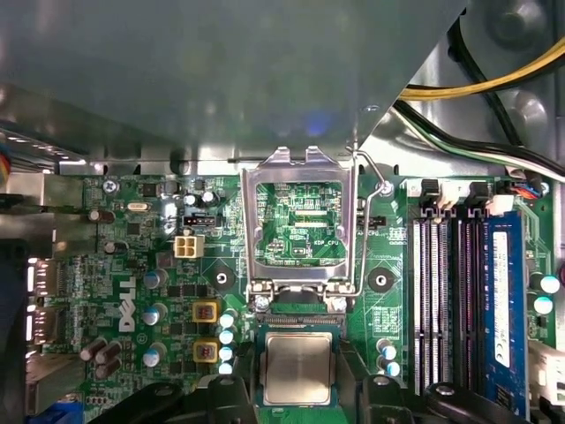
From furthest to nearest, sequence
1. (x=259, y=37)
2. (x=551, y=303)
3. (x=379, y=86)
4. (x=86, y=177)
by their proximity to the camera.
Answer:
(x=86, y=177) → (x=551, y=303) → (x=379, y=86) → (x=259, y=37)

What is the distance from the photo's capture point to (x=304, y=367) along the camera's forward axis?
0.156m

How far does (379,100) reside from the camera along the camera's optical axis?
0.310 feet

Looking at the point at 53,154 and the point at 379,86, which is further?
the point at 53,154

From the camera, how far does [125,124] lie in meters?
0.120

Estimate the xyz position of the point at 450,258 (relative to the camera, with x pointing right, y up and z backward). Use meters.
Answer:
(0.078, -0.020, -0.161)

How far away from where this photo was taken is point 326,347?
0.515 ft

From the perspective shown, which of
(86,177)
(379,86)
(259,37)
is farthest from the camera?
(86,177)

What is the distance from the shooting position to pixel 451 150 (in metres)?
0.160

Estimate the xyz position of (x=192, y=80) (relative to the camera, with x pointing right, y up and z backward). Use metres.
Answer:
(-0.022, 0.033, -0.083)

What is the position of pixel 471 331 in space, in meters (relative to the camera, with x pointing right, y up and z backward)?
(0.085, -0.052, -0.155)

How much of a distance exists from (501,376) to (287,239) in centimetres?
10.6

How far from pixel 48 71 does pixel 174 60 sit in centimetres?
3.1

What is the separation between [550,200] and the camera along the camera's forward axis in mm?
162

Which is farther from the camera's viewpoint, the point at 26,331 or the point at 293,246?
the point at 293,246

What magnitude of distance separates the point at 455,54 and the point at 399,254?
107 millimetres

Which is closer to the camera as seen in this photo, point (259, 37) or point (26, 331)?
point (259, 37)

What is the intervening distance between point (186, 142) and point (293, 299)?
8.5cm

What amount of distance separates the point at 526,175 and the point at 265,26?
0.498ft

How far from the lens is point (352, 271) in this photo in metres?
0.162

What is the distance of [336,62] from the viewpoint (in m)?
0.074

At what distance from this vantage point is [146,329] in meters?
0.169

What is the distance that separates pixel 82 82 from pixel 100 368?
0.130 metres
